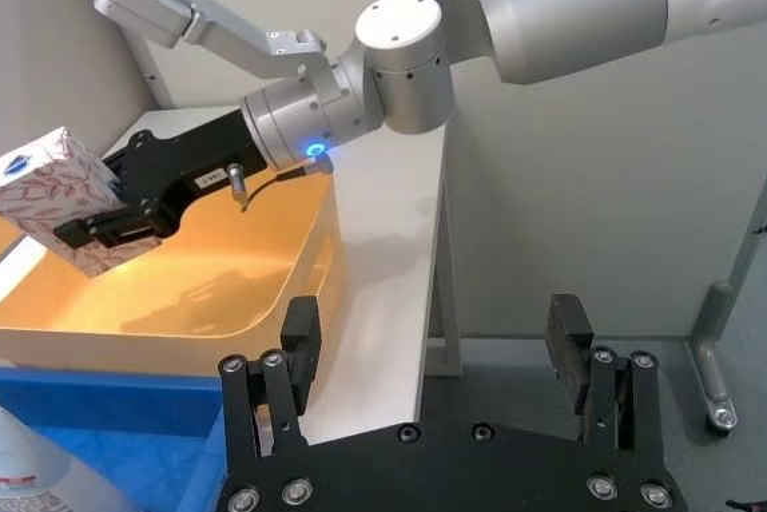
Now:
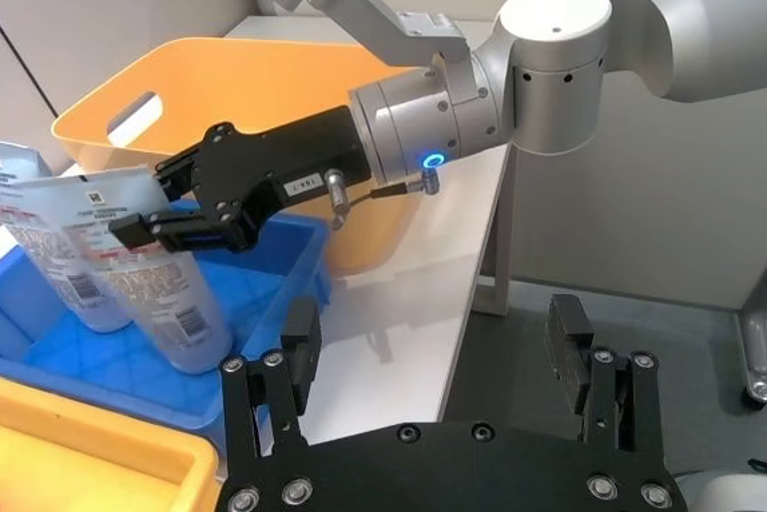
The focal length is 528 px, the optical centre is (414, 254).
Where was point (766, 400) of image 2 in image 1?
[729, 427]
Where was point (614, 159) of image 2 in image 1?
[545, 211]
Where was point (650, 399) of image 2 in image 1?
on the gripper
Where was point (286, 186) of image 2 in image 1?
moved
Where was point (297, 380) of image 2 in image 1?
on the gripper
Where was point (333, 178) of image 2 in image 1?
moved
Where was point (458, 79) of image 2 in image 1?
moved
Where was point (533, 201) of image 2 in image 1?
[473, 260]
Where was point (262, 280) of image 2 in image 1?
[176, 445]
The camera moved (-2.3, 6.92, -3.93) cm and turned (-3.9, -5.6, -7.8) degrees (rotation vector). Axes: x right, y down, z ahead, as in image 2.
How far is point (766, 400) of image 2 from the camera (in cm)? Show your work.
Match in image 1: (729, 427)
Lens distortion: small
Corrected for the turn = (729, 427) rotated by (3.9, 5.6, 7.8) degrees = (769, 444)
Parallax in y = 444 - 400 = 44 px
Pixels from centre = 444 - 254 = 190 px
Depth = (focal length * move down - pixels from centre * move ahead) / parallax = (528 * 6.92 - 190 * (-3.93)) / 44 = (3653.76 - (-746.7)) / 44 = 4400.46 / 44 = 100.0 cm
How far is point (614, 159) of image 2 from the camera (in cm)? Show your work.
Match in image 1: (545, 211)
Lens distortion: small
Corrected for the turn = (545, 211) rotated by (3.9, 5.6, 7.8) degrees = (610, 195)
Parallax in y = 195 - 159 = 36 px
Pixels from centre = 195 - 254 = -59 px
Depth = (focal length * move down - pixels from centre * move ahead) / parallax = (528 * 6.92 - (-59) * (-3.93)) / 36 = (3653.76 - 231.87) / 36 = 3421.89 / 36 = 95.1 cm
